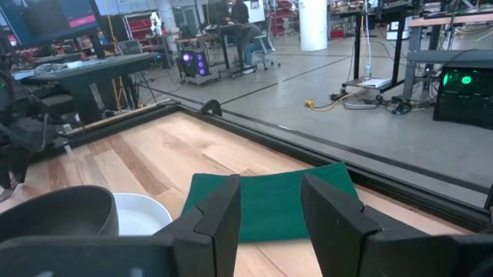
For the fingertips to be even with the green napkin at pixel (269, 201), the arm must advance eighteen centimetres.
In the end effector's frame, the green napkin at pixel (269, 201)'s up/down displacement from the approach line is fourteen centimetres down.
